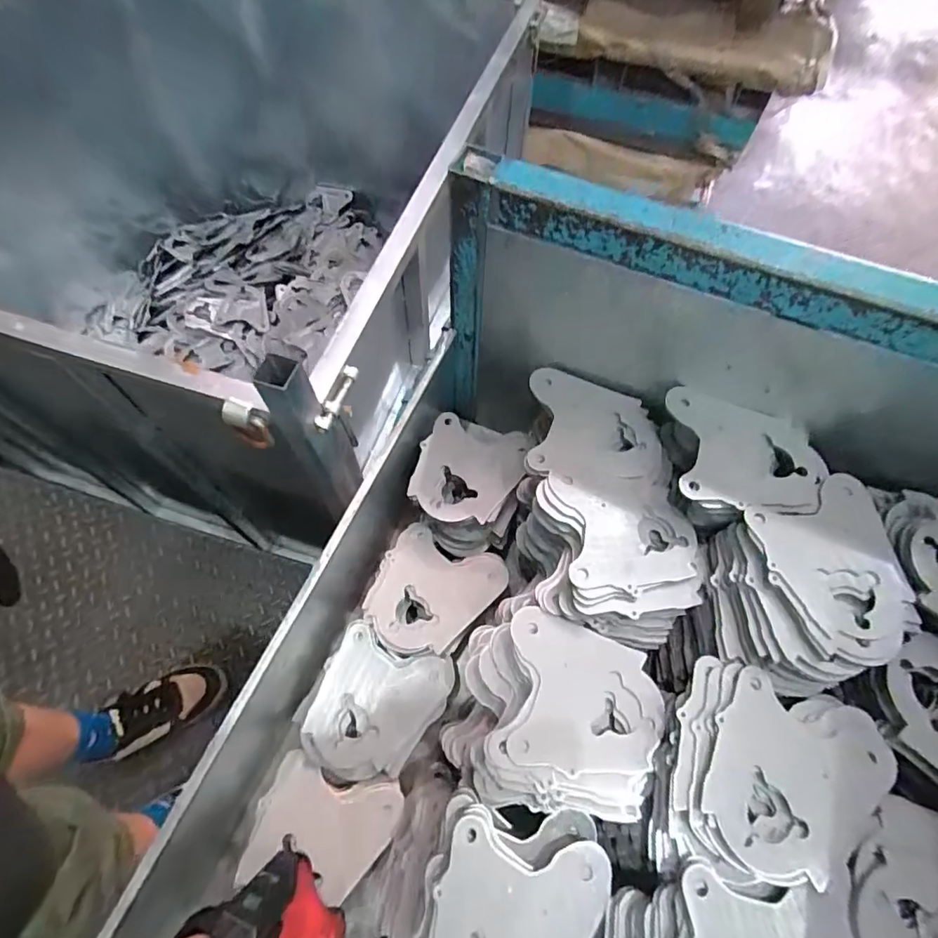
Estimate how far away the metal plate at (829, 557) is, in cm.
48.1
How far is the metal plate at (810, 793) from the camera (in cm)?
41.9
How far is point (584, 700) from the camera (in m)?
0.453
